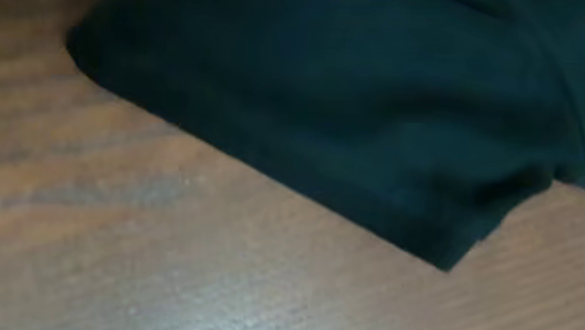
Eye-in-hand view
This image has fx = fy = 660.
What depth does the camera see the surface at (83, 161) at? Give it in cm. About 21 centimeters.
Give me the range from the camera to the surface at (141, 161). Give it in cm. About 22 centimeters.
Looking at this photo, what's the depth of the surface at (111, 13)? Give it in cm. About 22 centimeters.
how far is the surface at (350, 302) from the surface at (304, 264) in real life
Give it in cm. About 2 centimeters.
